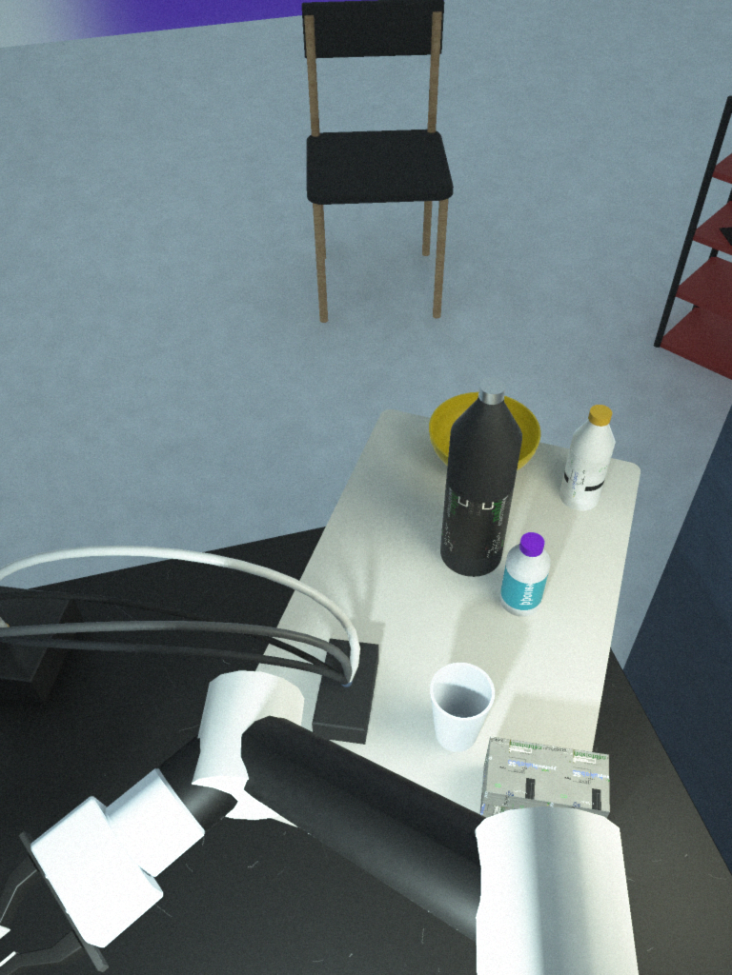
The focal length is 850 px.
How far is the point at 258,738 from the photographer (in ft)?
2.30

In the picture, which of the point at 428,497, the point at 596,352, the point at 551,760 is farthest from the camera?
the point at 596,352

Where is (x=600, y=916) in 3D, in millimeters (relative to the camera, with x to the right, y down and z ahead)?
(128, 235, 466)

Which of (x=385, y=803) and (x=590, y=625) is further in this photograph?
(x=590, y=625)

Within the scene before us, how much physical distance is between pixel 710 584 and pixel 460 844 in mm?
1086

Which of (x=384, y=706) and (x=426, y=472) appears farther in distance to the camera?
(x=426, y=472)

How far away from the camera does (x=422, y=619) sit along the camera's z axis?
1.14 metres

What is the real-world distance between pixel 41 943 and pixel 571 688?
2.160 feet

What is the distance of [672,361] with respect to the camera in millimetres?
2697

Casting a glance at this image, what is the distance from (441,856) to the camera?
532mm

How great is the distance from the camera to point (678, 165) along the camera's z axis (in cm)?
356.2

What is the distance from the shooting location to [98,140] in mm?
3771

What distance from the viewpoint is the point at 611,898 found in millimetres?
475

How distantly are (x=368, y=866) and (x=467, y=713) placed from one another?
0.47 metres

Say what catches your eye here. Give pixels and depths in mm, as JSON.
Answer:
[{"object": "box", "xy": [543, 778], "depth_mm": 911}]

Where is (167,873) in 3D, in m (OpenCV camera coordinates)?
(-0.215, 0.419, 0.922)

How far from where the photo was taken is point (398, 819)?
568 millimetres

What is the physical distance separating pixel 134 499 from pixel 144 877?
1730 mm
